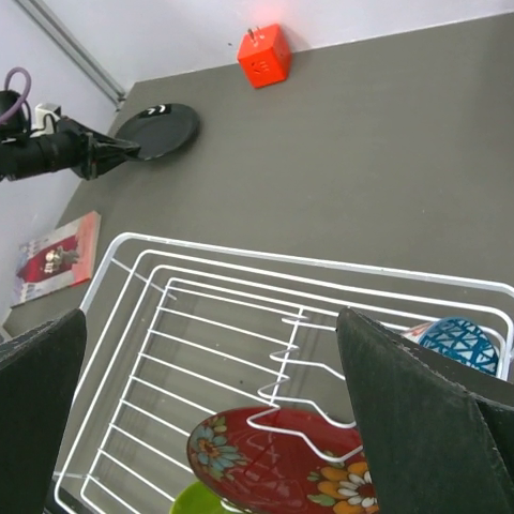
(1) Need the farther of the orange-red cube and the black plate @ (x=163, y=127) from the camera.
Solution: the black plate
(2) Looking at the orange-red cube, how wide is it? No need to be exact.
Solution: about 79 millimeters
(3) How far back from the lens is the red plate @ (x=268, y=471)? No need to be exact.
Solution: about 311 millimeters
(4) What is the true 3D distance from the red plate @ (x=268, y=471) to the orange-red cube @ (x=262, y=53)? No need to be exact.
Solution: about 551 millimeters
